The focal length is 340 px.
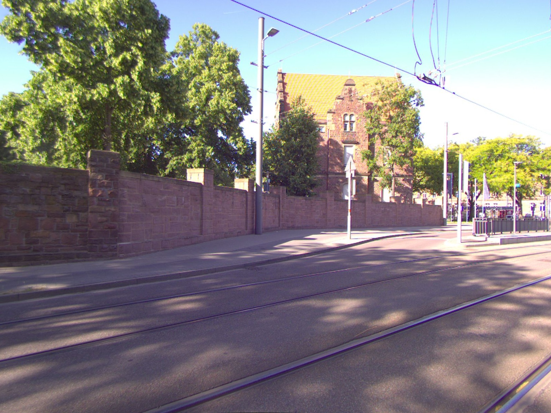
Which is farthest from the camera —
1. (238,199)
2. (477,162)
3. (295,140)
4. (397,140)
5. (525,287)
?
(477,162)

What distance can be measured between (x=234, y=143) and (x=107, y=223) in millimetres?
25549

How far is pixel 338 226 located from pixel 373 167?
63.9 feet

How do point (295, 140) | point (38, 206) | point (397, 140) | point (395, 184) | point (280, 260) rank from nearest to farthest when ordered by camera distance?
point (38, 206)
point (280, 260)
point (295, 140)
point (397, 140)
point (395, 184)

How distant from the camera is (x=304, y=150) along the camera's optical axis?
25.4 metres

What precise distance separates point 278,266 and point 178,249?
11.2ft

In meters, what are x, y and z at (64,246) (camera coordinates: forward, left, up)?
(8.29, 5.30, -0.96)

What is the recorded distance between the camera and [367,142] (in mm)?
40723

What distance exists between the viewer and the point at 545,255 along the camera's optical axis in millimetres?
12063

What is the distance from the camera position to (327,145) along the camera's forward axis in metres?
43.8

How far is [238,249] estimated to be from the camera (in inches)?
439

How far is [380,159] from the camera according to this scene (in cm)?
4501

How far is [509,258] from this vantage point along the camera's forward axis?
11.2 m

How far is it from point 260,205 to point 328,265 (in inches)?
377

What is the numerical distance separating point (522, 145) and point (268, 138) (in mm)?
44562

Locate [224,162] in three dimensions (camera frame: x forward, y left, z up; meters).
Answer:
(34.84, 5.27, 4.40)

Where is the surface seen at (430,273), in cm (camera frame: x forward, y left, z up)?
(838, -375, -157)

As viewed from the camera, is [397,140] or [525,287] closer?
[525,287]

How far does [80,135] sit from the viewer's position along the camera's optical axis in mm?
19354

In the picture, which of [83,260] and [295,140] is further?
[295,140]

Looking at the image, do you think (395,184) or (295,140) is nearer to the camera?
(295,140)

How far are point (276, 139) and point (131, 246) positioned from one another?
62.9 feet

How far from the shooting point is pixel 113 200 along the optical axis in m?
8.87
